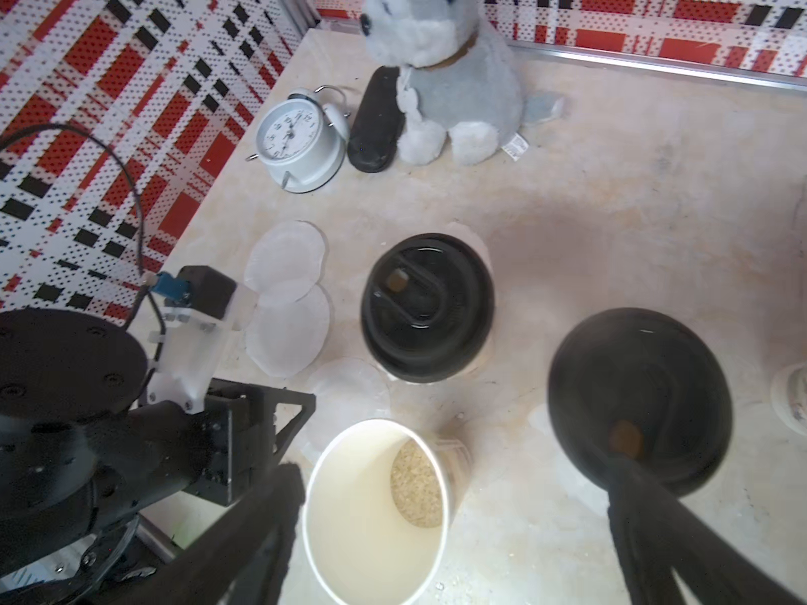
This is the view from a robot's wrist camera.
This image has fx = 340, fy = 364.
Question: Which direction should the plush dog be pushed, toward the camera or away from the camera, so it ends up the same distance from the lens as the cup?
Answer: Toward the camera.

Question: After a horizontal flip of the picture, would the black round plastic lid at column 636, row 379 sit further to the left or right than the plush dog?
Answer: Left.

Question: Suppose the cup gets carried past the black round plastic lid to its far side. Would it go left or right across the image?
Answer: Right.

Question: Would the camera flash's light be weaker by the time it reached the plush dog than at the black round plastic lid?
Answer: Yes.

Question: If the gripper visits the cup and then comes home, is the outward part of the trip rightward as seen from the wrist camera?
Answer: No.

